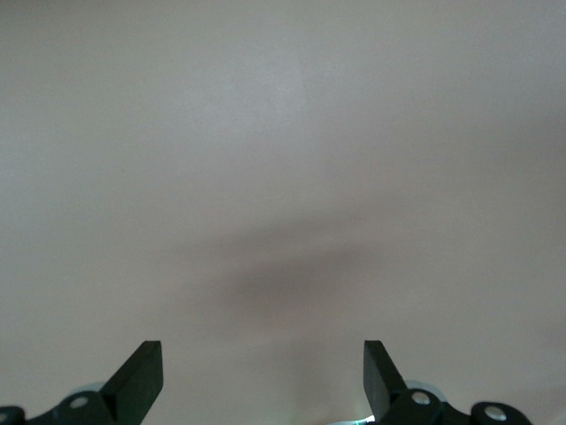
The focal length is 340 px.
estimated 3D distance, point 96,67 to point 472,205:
646 mm
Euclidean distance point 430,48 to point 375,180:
218 mm
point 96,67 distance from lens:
523 mm
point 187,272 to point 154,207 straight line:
124 mm
